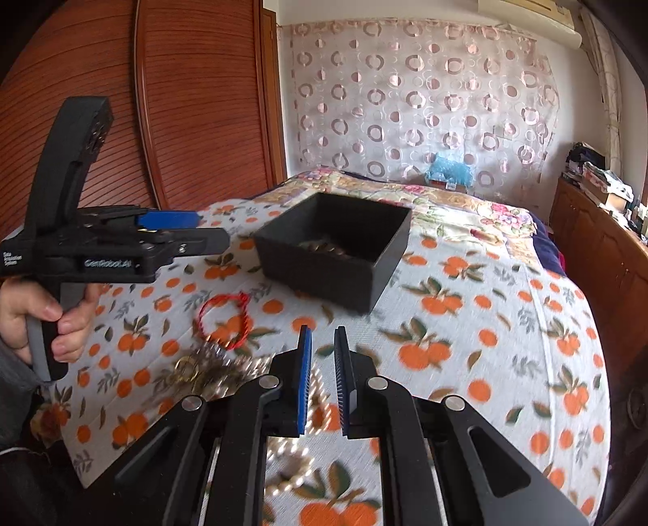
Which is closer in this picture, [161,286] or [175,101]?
[161,286]

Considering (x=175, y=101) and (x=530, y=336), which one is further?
(x=175, y=101)

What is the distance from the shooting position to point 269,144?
1.260 metres

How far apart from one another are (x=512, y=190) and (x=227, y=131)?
200.4 centimetres

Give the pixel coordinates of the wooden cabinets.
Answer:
[600, 242]

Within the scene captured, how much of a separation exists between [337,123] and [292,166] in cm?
65.3

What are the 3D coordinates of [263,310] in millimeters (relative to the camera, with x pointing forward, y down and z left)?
(233, 36, 57)

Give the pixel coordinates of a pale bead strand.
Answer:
(297, 480)

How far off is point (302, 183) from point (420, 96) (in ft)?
4.031

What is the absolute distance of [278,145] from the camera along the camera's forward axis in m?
2.118

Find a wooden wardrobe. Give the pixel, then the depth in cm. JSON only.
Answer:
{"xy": [195, 101], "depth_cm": 75.0}

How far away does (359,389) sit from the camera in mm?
78

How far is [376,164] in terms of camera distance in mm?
1951

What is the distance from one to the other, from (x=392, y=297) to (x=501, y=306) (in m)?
0.123

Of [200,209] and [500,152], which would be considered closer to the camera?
[200,209]

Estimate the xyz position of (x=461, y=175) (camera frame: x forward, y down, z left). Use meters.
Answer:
(1.608, -0.753, -1.068)

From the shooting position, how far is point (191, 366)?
18.2 cm

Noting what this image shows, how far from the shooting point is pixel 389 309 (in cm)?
22.5

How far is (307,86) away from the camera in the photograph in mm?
1740

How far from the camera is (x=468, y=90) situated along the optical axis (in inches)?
48.77
